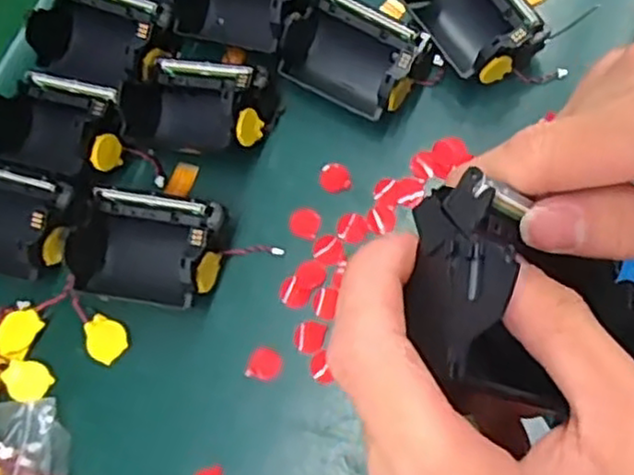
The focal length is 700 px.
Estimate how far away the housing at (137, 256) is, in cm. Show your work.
Edges: (66, 239), (223, 262)
True size ≈ 8.0 cm
Size in the image = √((223 − 66)² + (262 − 239)²) = 159 px
Depth = focal length × true size ÷ size in the image = 700 × 8.0 ÷ 159 = 35.2 cm
